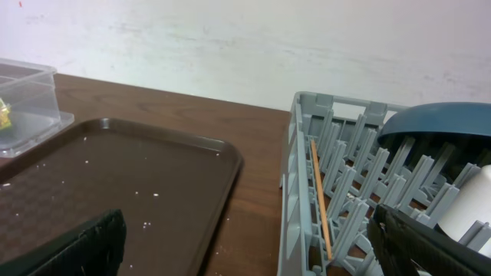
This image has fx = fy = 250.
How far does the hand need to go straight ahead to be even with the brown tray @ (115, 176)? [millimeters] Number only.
223
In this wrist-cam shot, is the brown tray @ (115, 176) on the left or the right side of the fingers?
left
